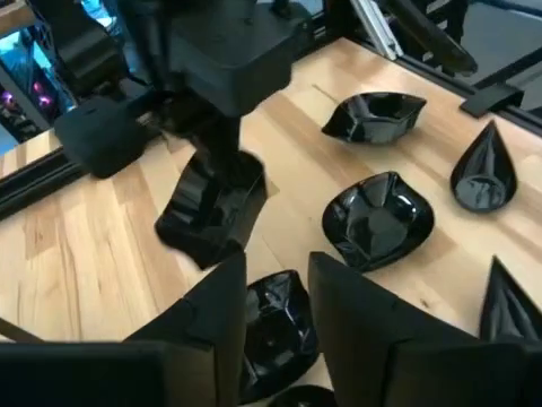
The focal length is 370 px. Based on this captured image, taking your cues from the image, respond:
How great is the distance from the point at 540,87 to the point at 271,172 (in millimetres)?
1705

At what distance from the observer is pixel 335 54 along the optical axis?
55.2cm

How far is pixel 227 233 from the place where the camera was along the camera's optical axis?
261 mm

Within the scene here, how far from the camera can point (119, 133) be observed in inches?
7.91

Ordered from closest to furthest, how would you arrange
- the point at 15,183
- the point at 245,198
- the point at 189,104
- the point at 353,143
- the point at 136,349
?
the point at 136,349 → the point at 189,104 → the point at 245,198 → the point at 353,143 → the point at 15,183

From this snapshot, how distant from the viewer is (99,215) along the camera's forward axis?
1.470ft

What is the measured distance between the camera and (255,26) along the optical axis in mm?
184

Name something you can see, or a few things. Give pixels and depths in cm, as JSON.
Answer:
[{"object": "roundish plate", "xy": [272, 322], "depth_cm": 28.1}]

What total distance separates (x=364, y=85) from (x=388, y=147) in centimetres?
12.5

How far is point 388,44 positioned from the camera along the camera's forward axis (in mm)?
512

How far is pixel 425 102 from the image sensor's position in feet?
1.316

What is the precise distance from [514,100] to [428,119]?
0.086 m

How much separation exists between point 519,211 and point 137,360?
36.4cm

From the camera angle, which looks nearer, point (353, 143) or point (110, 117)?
point (110, 117)

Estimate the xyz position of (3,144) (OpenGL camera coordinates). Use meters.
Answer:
(-1.913, 0.425, -2.480)

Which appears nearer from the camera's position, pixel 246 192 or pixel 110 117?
pixel 110 117

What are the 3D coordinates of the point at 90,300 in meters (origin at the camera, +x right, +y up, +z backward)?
(-0.188, -0.101, -0.367)

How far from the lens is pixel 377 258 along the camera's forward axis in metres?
0.300
